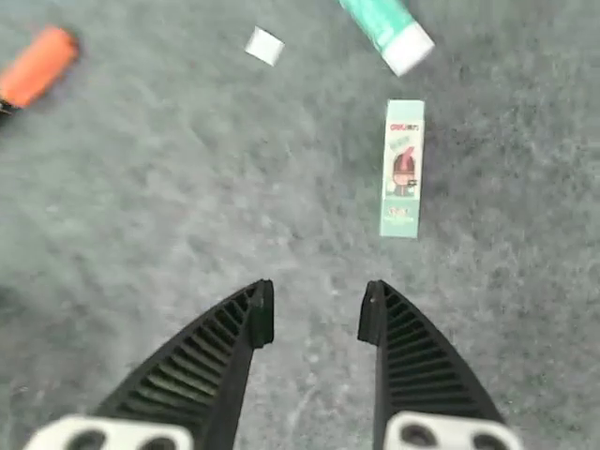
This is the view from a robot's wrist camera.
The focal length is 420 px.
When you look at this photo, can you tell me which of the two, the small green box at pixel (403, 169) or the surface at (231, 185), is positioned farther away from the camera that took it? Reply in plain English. The surface at (231, 185) is more distant.
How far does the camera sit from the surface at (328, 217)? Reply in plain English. Looks like 20 centimeters.
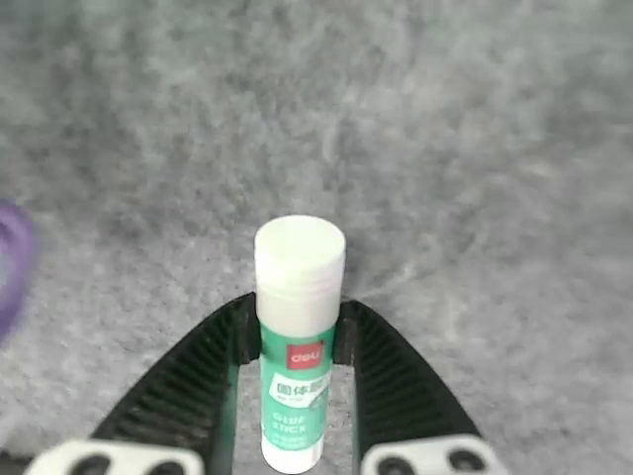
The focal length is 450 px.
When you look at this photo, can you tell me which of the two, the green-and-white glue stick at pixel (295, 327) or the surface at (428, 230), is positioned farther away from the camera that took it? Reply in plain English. The surface at (428, 230) is more distant.
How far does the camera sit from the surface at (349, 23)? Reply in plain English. Looks like 11 centimeters.
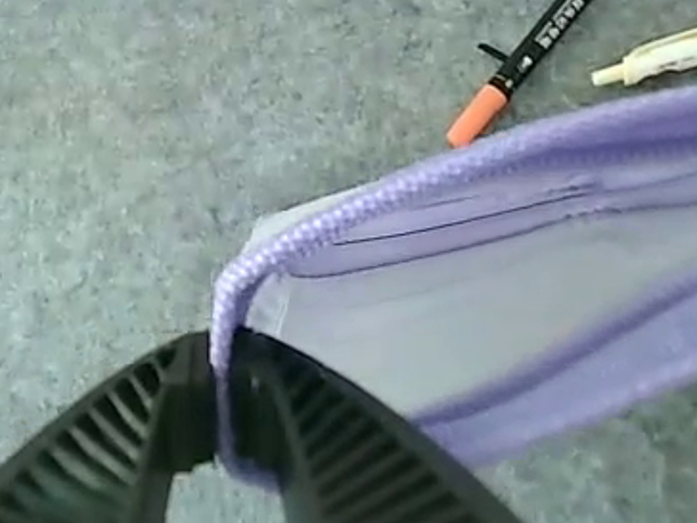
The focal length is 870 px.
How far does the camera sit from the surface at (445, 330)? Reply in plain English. Looks like 24 centimeters.
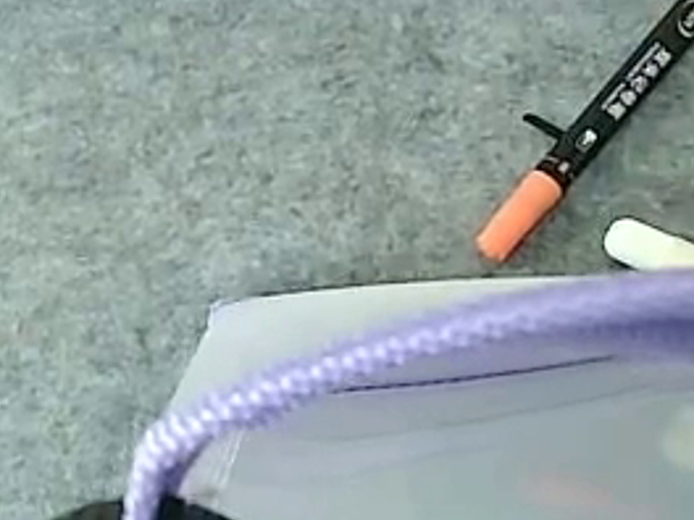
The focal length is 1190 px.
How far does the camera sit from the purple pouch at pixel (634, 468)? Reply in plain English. Looks like 25 centimeters.
